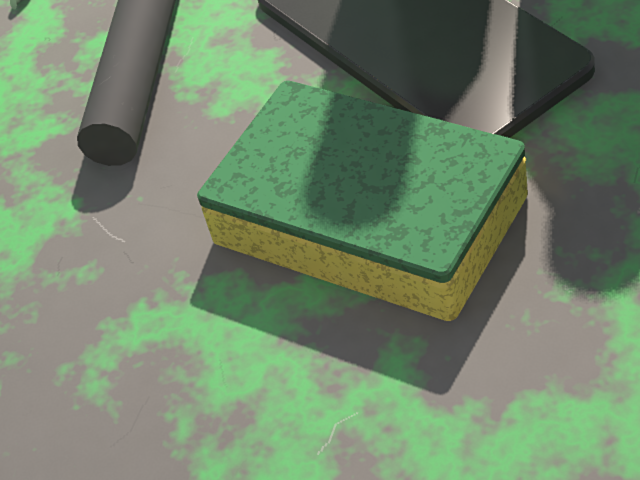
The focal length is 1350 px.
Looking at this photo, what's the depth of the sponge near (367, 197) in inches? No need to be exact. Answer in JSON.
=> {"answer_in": 19}
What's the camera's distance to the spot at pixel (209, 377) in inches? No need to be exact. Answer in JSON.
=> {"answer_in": 19}
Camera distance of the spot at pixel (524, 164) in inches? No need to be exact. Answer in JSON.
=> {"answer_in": 20}
